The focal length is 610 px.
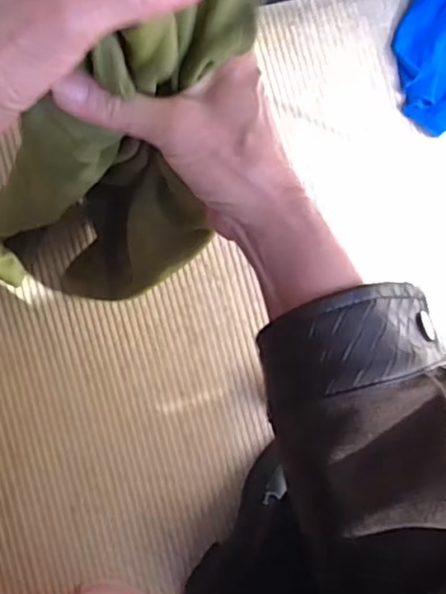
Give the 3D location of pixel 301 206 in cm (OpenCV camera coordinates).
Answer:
(3.3, -4.0, 27.2)

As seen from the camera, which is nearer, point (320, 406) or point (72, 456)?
point (320, 406)

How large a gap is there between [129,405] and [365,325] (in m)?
0.461

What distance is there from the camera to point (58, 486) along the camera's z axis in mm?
662

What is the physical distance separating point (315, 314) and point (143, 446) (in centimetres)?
46.2

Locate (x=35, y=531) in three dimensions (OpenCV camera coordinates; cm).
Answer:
(-20.8, 26.1, 65.4)

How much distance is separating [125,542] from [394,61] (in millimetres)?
662

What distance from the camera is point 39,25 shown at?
202 millimetres

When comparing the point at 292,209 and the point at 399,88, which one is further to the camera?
the point at 399,88

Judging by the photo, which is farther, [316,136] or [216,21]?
[316,136]

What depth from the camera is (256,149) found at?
0.873 ft

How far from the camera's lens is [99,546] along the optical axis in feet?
2.201

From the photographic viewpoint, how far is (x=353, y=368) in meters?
0.261

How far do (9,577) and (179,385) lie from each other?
0.933ft

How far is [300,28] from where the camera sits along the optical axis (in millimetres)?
775

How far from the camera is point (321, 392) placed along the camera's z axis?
0.264 meters

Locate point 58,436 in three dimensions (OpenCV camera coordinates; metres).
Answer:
(-0.187, 0.158, 0.667)

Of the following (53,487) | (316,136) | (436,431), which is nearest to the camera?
(436,431)

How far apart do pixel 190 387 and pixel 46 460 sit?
18.1 centimetres

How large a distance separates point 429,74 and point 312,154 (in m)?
0.177

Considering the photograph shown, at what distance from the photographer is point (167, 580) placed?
684 millimetres

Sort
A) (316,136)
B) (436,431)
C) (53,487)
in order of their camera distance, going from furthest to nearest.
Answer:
1. (316,136)
2. (53,487)
3. (436,431)

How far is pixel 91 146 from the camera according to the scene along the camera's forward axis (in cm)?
29.2
